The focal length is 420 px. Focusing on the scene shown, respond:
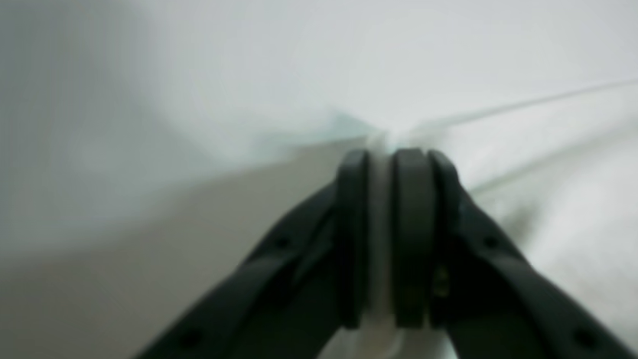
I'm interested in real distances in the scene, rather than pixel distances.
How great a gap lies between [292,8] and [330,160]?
46mm

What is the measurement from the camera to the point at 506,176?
4.36 inches

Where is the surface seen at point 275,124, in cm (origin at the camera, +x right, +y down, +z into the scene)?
(-1.2, -1.6, 12.8)

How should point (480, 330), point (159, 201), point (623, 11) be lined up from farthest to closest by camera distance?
1. point (159, 201)
2. point (623, 11)
3. point (480, 330)

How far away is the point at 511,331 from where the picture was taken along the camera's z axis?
66 mm

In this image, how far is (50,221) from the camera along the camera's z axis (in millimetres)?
146

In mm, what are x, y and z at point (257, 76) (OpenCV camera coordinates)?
(-17, -30, 130)

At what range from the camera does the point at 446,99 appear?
0.376ft

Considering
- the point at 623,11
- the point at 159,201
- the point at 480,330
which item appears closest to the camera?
the point at 480,330

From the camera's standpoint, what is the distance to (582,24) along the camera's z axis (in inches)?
4.14

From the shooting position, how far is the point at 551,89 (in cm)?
10.7

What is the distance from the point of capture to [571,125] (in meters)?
0.105

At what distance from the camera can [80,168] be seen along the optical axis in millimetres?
143

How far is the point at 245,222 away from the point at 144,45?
0.203ft

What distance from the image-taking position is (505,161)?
11.1 cm

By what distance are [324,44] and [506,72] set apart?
5.3cm

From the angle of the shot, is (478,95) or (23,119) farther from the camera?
(23,119)

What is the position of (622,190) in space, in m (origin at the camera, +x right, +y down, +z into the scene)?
(0.083, 0.003, 0.102)

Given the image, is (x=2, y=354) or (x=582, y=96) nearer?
(x=582, y=96)

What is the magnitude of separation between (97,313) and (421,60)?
0.125m

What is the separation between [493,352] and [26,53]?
16.0cm

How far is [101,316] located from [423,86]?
0.396ft

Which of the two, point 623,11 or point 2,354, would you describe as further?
point 2,354
